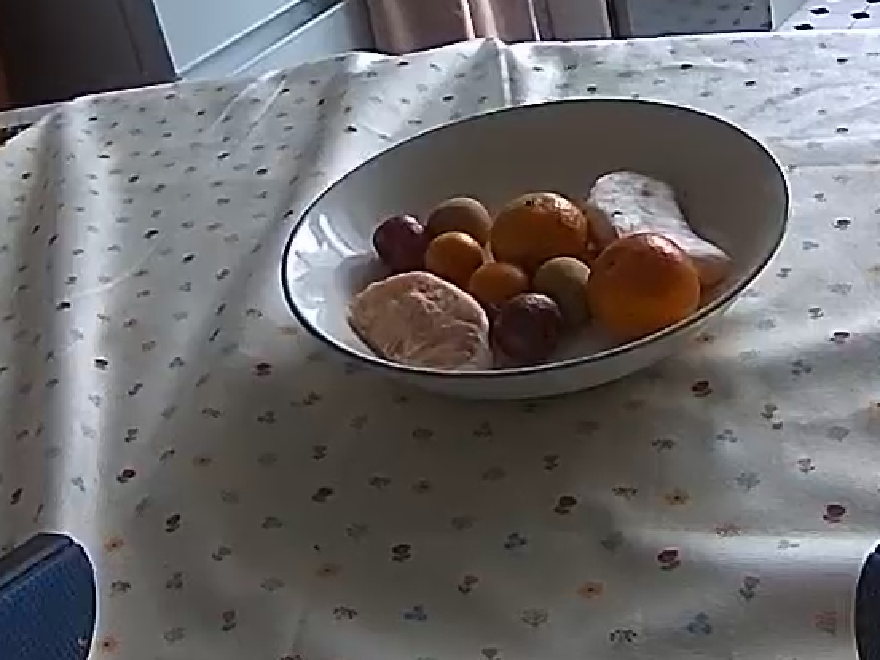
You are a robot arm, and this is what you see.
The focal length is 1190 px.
(1) Which vertical edge of the picture, right or left, is nearest to the bowl at (732, 184)?
Solution: Right.
(2) Which half of the frame is the worse place to drop a tool that must not touch the large orange at (643, 284), left or right?
Solution: Right.
